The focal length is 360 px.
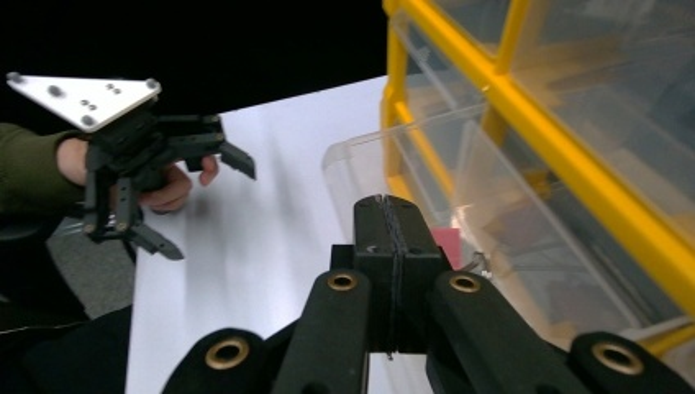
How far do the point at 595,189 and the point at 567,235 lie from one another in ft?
0.067

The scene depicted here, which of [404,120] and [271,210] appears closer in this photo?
[404,120]

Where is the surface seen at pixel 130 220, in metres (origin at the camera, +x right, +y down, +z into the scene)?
(-0.165, 0.018, 0.270)

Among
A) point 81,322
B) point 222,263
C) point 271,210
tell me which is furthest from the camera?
point 81,322

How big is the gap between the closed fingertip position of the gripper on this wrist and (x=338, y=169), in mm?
62

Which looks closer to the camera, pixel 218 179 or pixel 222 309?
pixel 222 309

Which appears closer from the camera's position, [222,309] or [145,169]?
[145,169]

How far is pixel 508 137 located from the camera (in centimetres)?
18.2

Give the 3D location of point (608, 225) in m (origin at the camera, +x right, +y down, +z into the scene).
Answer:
(0.092, 0.010, 0.124)

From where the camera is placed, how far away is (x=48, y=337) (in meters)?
0.424

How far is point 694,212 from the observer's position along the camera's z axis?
10.2cm

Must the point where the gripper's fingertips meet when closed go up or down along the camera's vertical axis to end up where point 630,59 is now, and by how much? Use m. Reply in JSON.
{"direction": "up", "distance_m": 0.049}

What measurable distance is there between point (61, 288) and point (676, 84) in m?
0.650

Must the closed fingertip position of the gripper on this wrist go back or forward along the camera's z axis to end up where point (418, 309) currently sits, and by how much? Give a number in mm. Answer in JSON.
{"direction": "back", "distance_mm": 35}

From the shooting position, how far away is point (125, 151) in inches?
11.39

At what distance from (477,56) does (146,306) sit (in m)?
0.353

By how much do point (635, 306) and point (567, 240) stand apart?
1.14 inches

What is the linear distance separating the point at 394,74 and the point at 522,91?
15.4cm

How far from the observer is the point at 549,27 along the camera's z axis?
0.449ft

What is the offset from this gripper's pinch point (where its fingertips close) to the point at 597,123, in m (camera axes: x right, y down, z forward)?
(0.081, -0.033, 0.014)

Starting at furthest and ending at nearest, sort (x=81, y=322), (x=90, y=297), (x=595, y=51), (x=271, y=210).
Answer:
(x=90, y=297) > (x=81, y=322) > (x=271, y=210) > (x=595, y=51)

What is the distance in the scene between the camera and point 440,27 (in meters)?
0.206

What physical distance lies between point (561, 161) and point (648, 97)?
0.036 m

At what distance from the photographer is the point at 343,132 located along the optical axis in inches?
19.05

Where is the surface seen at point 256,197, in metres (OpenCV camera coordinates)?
(-0.107, 0.001, 0.421)

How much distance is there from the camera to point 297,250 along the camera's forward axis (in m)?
0.371

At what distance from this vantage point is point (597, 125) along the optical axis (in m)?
0.126
